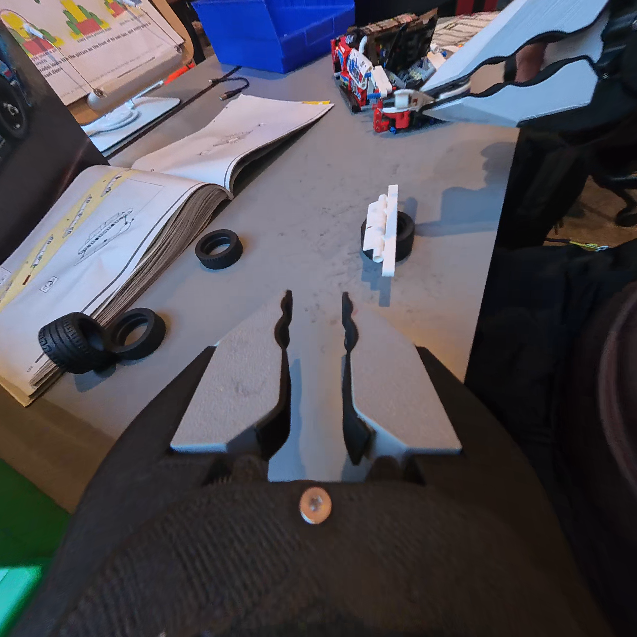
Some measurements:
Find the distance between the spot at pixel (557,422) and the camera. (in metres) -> Around 0.234 metres.
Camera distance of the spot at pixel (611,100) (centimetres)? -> Around 16.8 centimetres.
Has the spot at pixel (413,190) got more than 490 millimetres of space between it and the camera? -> No.
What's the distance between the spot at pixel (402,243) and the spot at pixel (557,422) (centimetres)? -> Around 20.8 centimetres.
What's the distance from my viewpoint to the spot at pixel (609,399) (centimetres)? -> Around 19.5 centimetres.
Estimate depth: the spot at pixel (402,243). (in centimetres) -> Around 21.1 centimetres.
